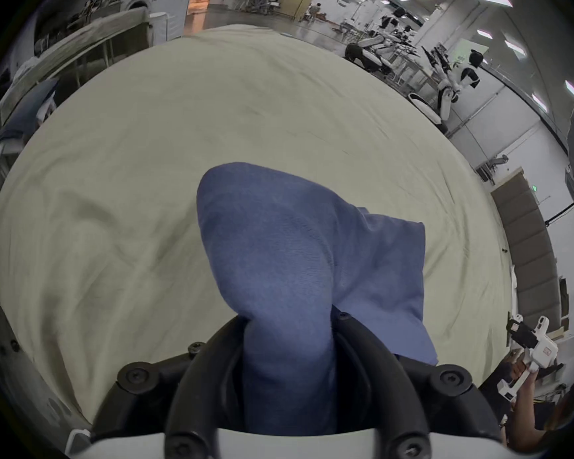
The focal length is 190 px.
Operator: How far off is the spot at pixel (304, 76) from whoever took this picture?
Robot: roughly 33.3 centimetres
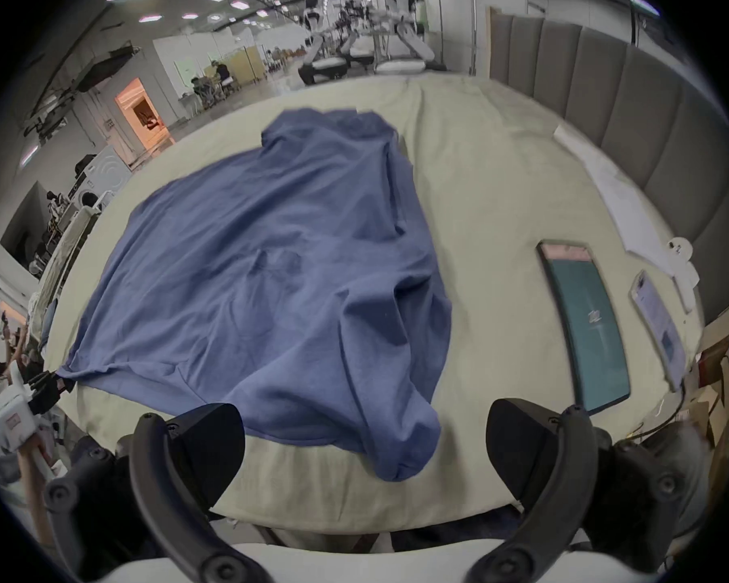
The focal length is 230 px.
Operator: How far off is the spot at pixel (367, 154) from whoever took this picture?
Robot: roughly 26.3 centimetres
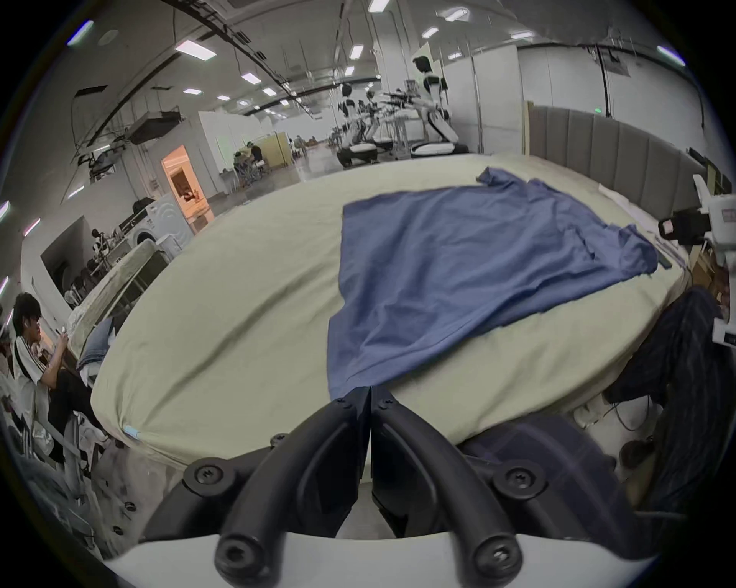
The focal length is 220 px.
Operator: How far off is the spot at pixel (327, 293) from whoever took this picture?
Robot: roughly 29.1 centimetres
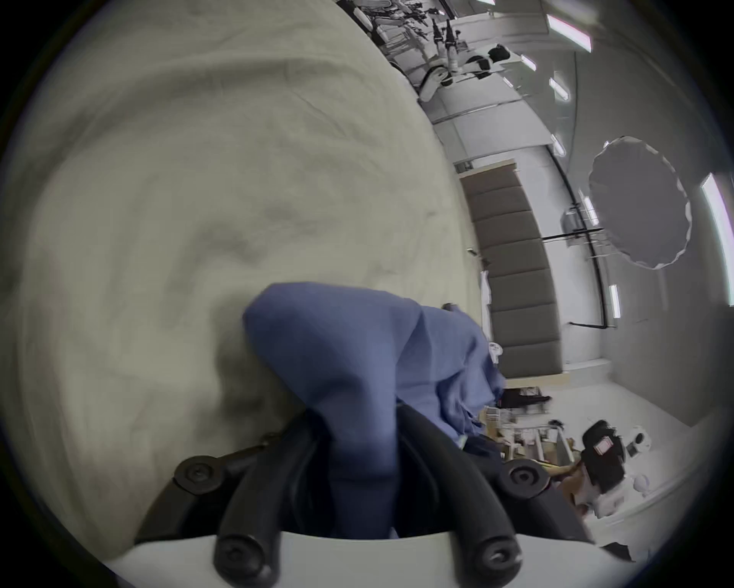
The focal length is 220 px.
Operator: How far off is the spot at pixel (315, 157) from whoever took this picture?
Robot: roughly 11.6 centimetres
